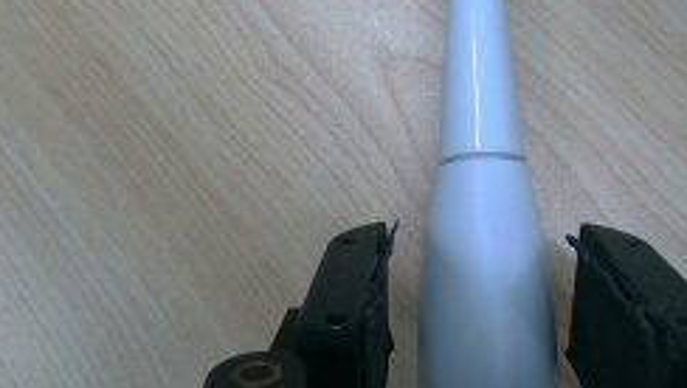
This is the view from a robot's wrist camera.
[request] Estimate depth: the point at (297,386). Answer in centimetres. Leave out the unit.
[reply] 6.7
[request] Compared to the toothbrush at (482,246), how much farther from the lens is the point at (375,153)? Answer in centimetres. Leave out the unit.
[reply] 4.1
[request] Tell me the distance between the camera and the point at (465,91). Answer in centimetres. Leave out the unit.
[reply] 10.2
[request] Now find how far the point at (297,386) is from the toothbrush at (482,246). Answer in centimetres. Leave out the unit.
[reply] 3.3
